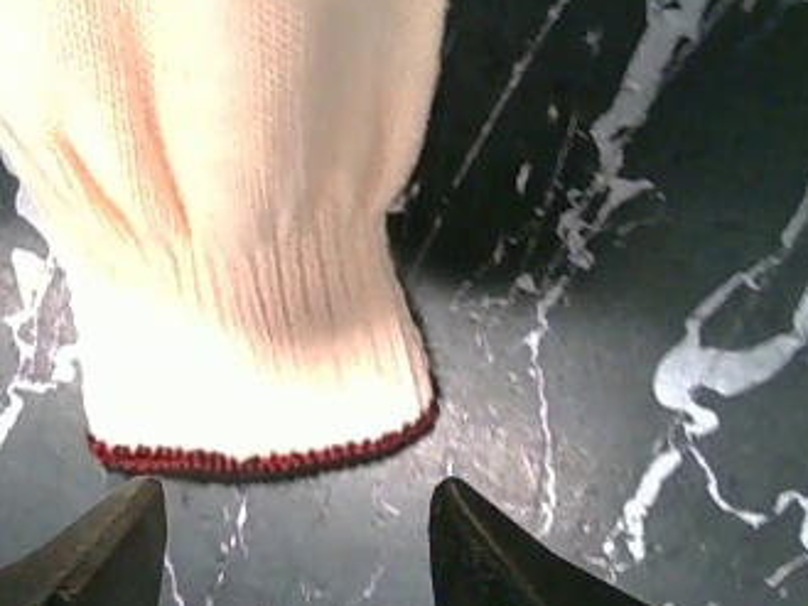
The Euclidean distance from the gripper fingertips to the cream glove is 0.065 m.
